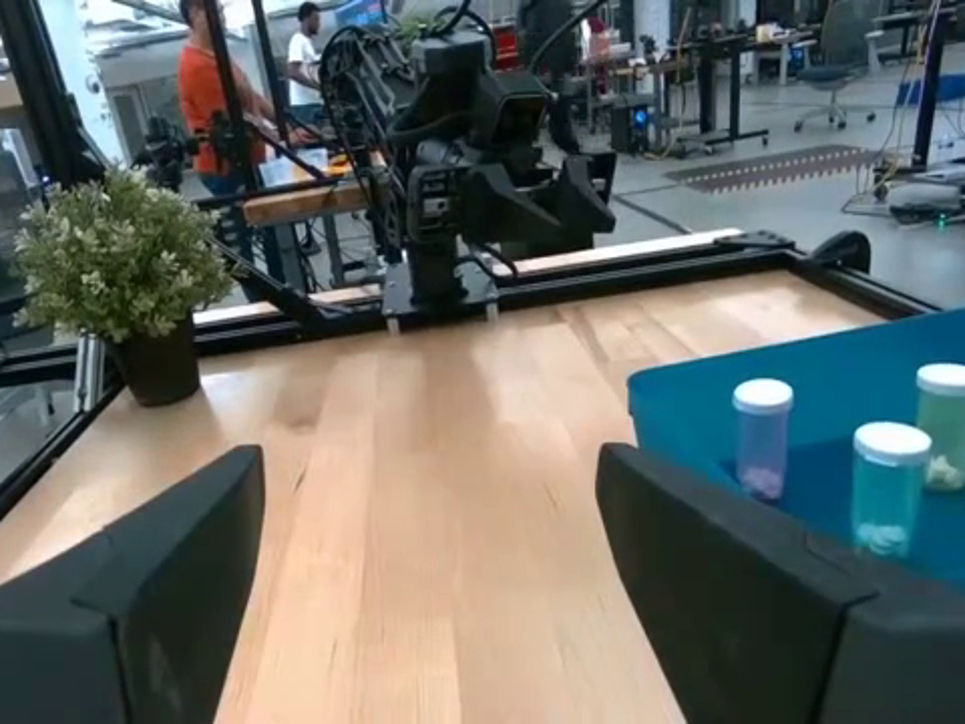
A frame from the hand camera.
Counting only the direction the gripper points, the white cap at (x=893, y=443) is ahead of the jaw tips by 0.161 metres.
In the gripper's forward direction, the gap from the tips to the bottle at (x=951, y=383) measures 0.204 metres.
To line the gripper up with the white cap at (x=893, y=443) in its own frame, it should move 0.214 metres right and 0.079 metres down.
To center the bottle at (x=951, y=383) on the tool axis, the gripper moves 0.271 metres right and 0.067 metres down.
